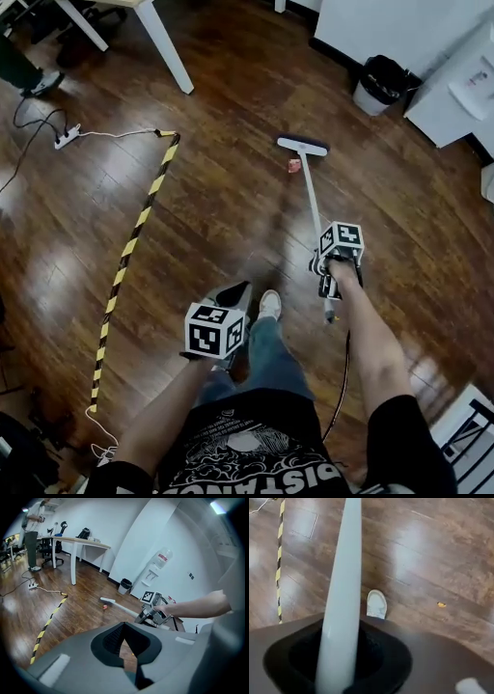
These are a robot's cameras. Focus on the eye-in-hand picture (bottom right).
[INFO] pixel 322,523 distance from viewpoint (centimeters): 56
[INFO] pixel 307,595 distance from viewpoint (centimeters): 79
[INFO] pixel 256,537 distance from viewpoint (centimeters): 70
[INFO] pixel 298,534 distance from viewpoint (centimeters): 62
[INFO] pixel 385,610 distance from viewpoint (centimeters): 71
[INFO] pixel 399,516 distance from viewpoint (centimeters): 49
